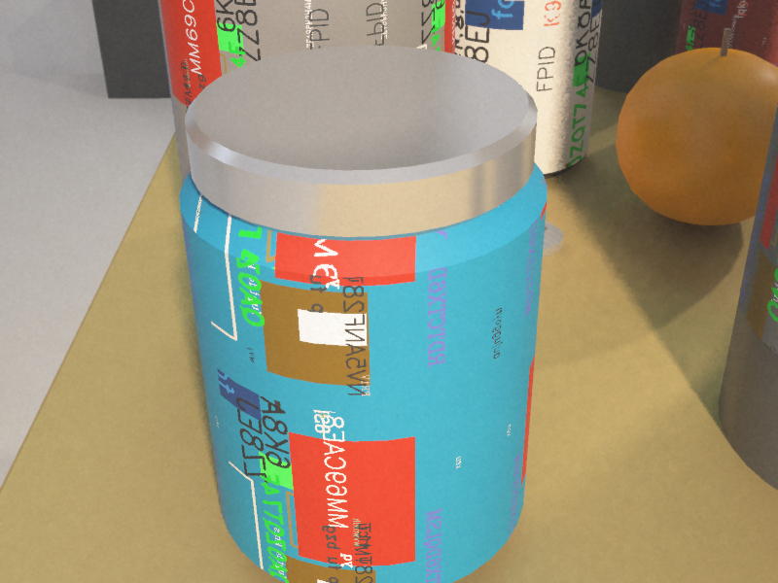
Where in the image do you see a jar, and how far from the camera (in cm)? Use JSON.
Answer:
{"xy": [367, 307], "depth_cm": 19.9}

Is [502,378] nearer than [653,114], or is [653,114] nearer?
[502,378]

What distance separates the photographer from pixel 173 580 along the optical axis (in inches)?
10.09

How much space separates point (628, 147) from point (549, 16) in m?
0.062

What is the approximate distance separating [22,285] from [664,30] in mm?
1898

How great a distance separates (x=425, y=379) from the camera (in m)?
0.210

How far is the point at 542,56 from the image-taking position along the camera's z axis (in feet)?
1.356

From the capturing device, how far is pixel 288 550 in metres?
0.241

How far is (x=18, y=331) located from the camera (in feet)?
6.620

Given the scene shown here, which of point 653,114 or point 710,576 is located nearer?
point 710,576

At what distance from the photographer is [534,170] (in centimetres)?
22.8

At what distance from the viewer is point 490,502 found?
24.2cm

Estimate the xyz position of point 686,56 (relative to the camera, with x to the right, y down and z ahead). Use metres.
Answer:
(0.114, -0.090, 0.390)

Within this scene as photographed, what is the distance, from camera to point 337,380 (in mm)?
208

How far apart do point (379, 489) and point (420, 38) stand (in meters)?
0.128

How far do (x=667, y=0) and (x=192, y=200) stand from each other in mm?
358

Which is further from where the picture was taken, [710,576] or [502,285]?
[710,576]

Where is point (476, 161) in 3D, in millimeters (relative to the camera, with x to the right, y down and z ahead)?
(17, -25, 195)
